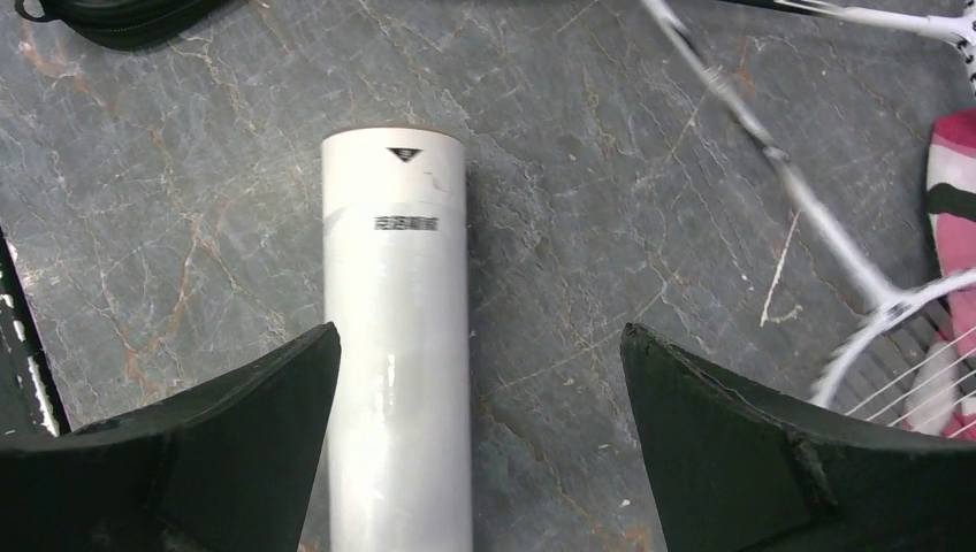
Query: If a robot told to pick up whichever of the racket at (902, 309) or the long white tube at (395, 217) is on the left grabbed the wrong one, which did it grab?
Result: The racket
Query: If you flipped this picture across its vertical axis, on which side of the long white tube at (395, 217) would the racket at (902, 309) be: right or left?
Result: Left
